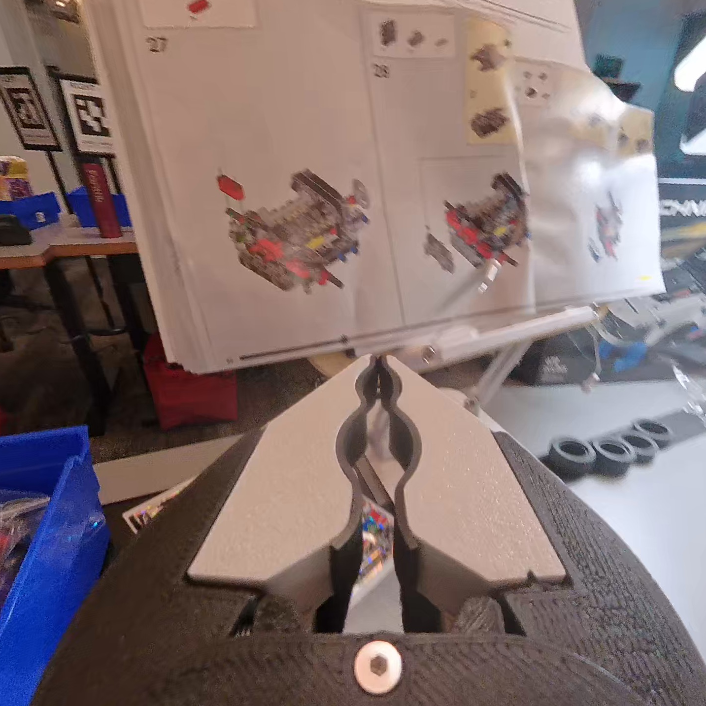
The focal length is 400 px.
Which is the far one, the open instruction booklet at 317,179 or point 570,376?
point 570,376

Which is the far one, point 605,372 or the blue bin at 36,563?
point 605,372

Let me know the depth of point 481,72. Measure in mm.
about 278mm

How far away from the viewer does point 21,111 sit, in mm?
about 2164mm

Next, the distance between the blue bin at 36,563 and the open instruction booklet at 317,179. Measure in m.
about 0.249m

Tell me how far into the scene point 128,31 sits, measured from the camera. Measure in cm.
about 21.8cm

